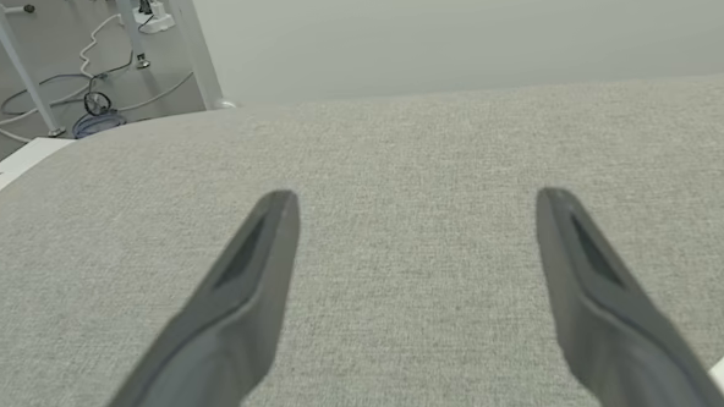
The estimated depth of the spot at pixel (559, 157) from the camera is 31.9 cm.
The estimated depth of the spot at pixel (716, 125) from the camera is 32.1 cm.
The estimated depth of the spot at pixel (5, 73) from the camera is 180.0 cm.
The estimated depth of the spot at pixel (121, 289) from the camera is 29.9 cm.
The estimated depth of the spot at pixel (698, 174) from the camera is 28.6 cm.
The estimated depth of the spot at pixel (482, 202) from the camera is 29.8 cm.
